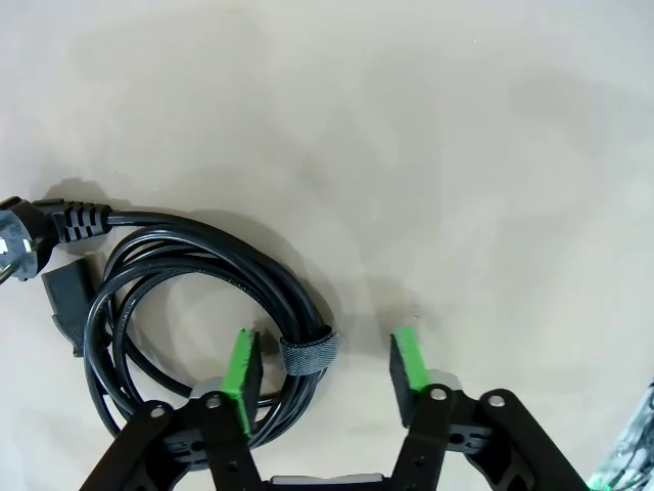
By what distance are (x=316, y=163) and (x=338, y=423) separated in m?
0.13

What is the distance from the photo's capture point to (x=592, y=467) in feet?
0.66

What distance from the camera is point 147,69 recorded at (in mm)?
121

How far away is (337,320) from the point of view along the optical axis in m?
0.15

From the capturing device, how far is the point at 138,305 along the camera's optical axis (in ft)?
0.50

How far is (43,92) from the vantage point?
0.12 meters

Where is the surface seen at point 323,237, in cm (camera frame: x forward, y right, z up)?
(14.3, -0.1, 0.6)

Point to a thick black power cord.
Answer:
[195, 297]

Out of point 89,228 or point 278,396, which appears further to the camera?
point 278,396

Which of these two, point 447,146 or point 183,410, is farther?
point 447,146

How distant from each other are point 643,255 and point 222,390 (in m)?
0.21

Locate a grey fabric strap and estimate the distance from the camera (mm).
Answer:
(307, 354), 137 mm

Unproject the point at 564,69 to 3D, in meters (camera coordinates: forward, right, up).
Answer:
(0.120, 0.101, 0.078)

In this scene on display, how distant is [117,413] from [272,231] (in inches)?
5.68

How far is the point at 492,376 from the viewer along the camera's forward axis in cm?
16.6

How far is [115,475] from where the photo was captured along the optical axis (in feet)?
0.23

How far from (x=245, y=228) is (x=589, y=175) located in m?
0.15

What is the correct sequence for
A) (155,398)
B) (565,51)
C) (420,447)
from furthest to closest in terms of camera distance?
(155,398) → (565,51) → (420,447)

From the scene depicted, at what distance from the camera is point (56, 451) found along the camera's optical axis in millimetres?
194
